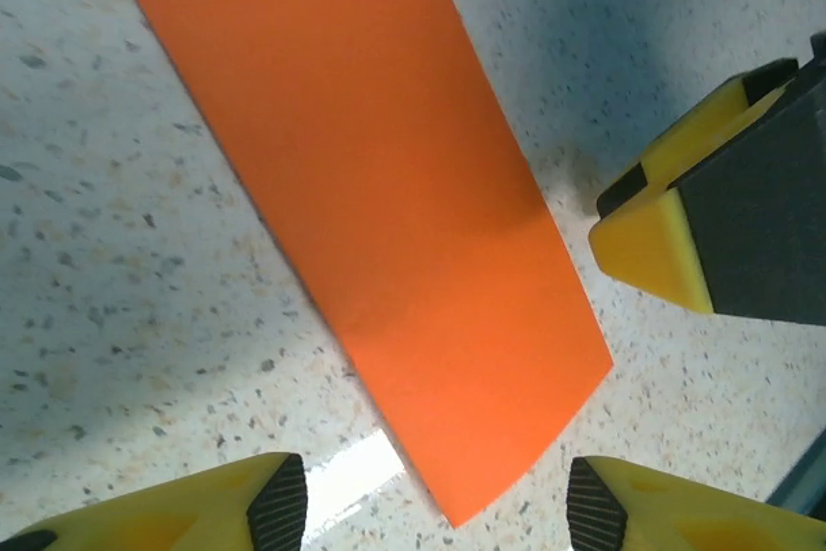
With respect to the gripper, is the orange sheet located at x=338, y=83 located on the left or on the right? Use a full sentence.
From the hand's current position, the orange sheet located at x=338, y=83 is to the left.
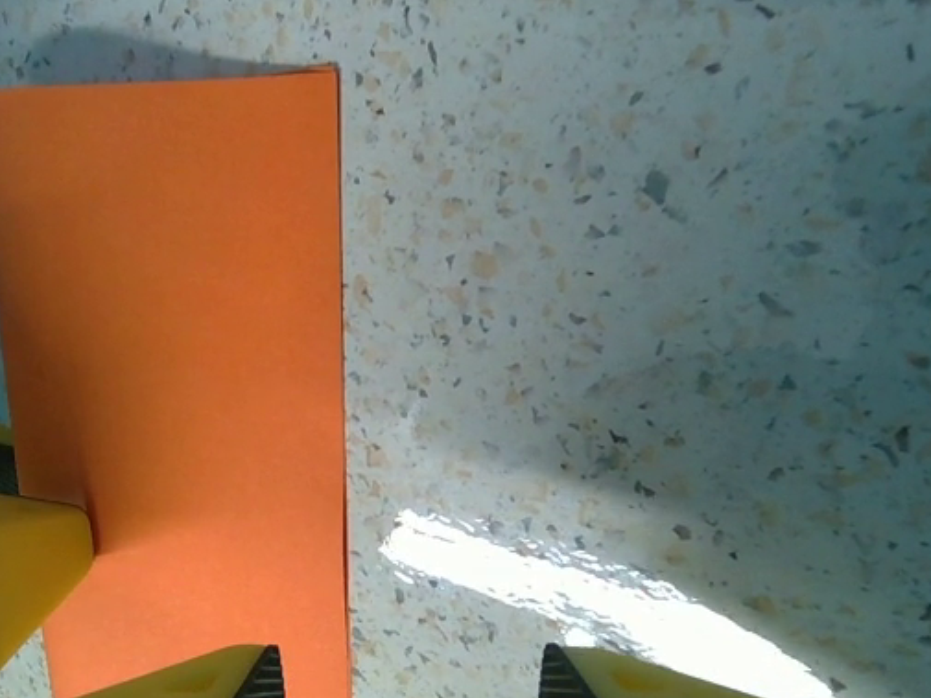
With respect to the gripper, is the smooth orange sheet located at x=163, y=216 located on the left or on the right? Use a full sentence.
From the hand's current position, the smooth orange sheet located at x=163, y=216 is to the left.
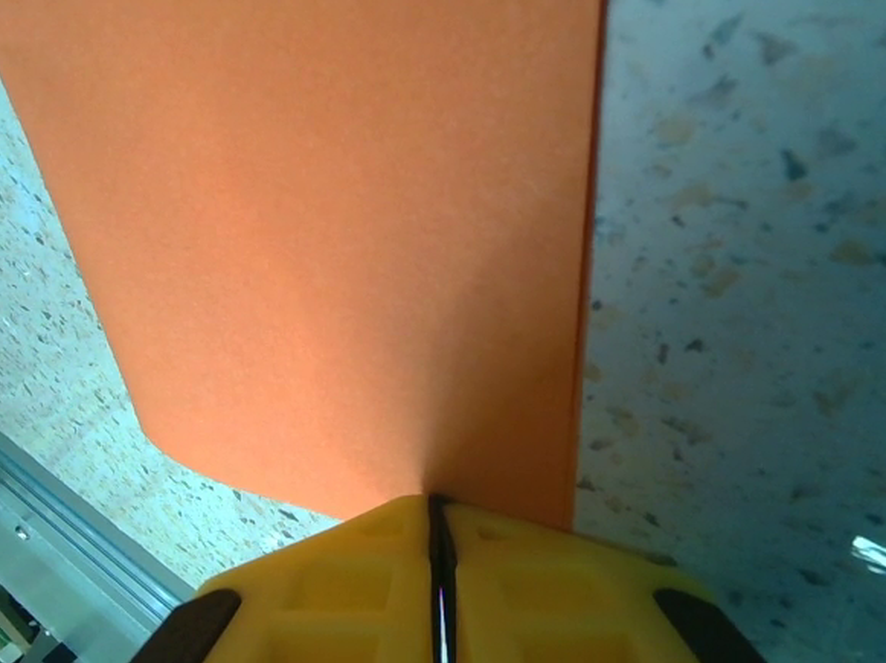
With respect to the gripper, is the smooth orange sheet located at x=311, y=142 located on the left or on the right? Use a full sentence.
From the hand's current position, the smooth orange sheet located at x=311, y=142 is to the left.
